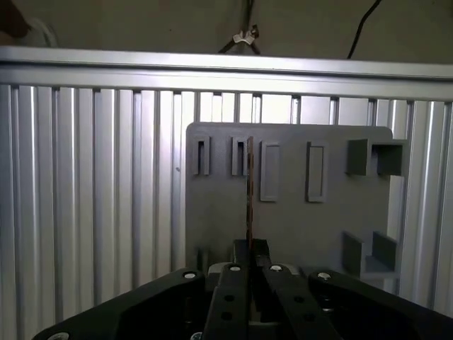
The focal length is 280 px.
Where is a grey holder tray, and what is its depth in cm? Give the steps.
Location: (323, 175)
Edges: (186, 197), (387, 203)
Size in the image = √((387 - 186)² + (203 - 197)²) = 201 px
True size ≈ 20.6 cm
Depth = focal length × true size / size in the image = 280 × 20.6 / 201 = 28.7 cm
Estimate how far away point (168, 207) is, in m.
0.285
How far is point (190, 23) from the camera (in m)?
0.999
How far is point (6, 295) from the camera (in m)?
0.285
